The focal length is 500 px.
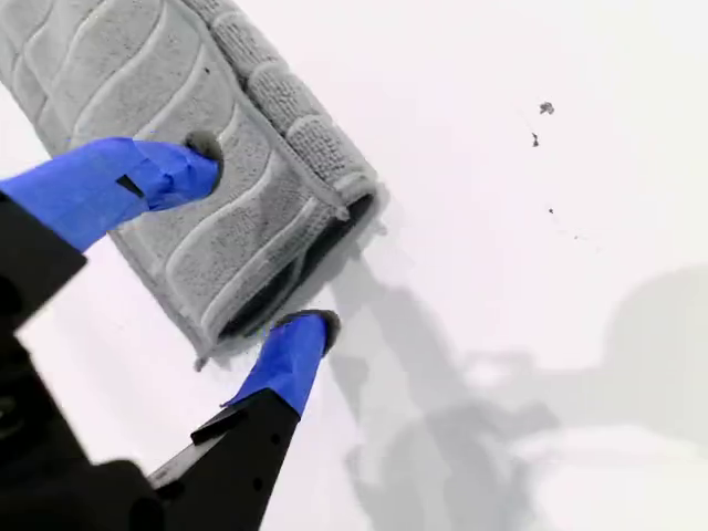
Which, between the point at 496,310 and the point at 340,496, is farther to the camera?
the point at 340,496

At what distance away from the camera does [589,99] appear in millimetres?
130

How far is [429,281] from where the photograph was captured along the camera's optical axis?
0.530 ft

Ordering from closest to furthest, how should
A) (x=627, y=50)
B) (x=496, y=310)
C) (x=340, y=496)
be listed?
(x=627, y=50) → (x=496, y=310) → (x=340, y=496)

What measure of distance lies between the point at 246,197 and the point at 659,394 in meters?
0.133

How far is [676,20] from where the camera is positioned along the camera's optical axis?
0.118m

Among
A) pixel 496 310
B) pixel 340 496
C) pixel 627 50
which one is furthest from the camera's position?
pixel 340 496

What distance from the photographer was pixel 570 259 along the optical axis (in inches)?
5.47

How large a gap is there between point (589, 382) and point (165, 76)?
16.5cm

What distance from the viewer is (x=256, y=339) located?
0.204m

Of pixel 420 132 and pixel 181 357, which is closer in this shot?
pixel 420 132

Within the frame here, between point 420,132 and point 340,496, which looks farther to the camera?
point 340,496

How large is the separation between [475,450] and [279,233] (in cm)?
9.4

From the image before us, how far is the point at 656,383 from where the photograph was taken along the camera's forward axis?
0.133m

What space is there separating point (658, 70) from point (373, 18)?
8.2 centimetres

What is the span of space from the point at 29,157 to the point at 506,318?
0.920 feet

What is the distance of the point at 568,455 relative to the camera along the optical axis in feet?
0.485

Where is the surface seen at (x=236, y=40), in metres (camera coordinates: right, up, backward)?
(-0.041, 0.075, -0.168)

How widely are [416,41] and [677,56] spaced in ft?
0.226

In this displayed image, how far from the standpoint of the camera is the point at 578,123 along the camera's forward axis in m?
0.133

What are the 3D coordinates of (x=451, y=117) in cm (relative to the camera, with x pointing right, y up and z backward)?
(2.8, 4.4, -15.0)

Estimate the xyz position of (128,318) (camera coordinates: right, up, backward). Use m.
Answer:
(-0.114, -0.026, -0.250)

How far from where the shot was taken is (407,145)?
15.8 cm
